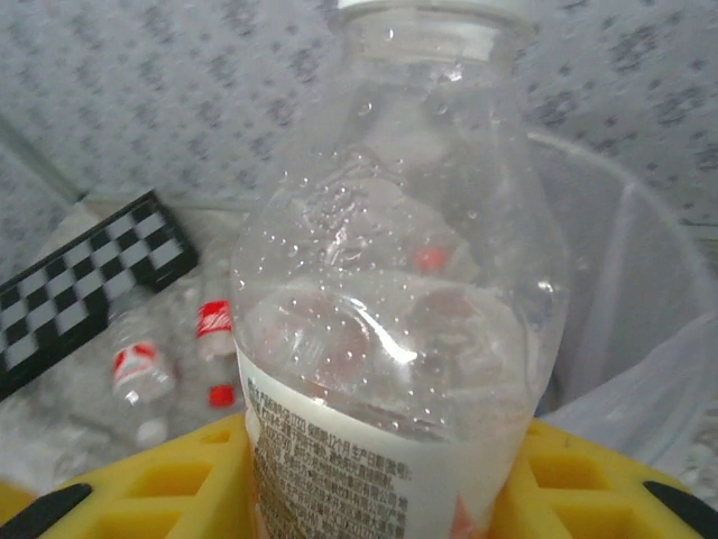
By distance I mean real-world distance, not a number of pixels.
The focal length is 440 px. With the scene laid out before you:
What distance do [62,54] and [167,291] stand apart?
14.20 inches

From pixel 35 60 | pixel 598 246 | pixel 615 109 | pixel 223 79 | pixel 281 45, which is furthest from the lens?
pixel 35 60

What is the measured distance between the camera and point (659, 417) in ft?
0.697

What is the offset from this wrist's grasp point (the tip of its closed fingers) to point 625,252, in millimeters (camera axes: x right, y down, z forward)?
(167, -47, 182)

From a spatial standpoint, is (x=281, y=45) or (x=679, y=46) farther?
(x=281, y=45)

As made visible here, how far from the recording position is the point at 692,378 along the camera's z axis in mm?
208

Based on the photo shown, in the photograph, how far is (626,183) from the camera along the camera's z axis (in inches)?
10.79

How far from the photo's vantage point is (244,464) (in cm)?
7.1

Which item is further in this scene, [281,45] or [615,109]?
[281,45]

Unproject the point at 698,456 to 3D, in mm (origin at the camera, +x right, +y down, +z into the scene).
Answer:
(323, 178, 415)

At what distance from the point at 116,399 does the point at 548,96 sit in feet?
2.165

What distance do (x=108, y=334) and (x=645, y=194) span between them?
69.3 cm

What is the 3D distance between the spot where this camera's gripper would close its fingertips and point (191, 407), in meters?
0.534

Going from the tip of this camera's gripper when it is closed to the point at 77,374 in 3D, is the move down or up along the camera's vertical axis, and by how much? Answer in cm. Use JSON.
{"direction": "down", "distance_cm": 11.5}

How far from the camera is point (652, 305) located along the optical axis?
0.815ft

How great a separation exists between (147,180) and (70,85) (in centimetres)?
19.7

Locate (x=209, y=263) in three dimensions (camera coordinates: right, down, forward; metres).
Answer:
(-0.240, -0.011, 0.693)

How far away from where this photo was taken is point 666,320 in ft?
0.770

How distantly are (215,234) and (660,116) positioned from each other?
628mm

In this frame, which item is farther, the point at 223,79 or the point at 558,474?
the point at 223,79

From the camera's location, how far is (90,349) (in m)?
0.647

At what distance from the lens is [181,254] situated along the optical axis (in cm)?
66.1

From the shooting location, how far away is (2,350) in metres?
0.628

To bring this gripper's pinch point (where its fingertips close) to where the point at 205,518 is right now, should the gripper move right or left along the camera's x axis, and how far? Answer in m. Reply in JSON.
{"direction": "left", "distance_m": 0.021}

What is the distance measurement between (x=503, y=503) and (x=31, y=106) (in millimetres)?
913

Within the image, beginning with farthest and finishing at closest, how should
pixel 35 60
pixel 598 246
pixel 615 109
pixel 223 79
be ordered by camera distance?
pixel 35 60, pixel 223 79, pixel 615 109, pixel 598 246

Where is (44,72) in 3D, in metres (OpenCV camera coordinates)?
(-0.469, -0.293, 0.643)
